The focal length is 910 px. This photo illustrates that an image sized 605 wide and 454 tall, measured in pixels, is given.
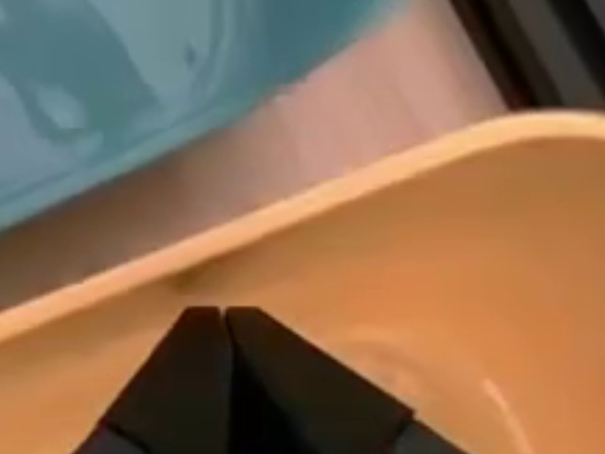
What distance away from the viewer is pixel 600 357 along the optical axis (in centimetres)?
14.1

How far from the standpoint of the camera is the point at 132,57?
17.4cm

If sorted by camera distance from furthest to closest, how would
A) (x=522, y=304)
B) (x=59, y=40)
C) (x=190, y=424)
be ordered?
1. (x=59, y=40)
2. (x=522, y=304)
3. (x=190, y=424)

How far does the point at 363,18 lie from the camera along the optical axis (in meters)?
0.10

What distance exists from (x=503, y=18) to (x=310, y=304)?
0.225ft

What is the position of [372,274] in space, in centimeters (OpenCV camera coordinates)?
(1.0, 0.7, 15.0)

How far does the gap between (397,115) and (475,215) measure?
55 millimetres

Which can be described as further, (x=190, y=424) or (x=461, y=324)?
(x=461, y=324)

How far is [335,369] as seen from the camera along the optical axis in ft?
0.30

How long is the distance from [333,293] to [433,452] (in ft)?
0.26

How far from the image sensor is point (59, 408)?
0.484 ft

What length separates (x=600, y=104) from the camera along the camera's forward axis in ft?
0.58

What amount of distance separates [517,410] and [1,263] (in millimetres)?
94

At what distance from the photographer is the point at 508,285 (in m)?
0.15

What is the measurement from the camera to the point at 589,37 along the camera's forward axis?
0.18 metres

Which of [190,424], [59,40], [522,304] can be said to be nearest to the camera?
[190,424]

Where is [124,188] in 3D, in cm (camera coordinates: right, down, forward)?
(-3.4, -0.7, 17.0)

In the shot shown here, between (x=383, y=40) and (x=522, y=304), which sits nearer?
(x=522, y=304)

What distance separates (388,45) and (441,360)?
0.06 meters

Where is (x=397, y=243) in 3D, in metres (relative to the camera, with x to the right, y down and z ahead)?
(0.013, 0.002, 0.140)

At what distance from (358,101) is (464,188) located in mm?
67

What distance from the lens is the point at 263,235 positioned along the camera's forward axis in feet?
0.30

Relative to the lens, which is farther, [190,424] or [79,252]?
[79,252]
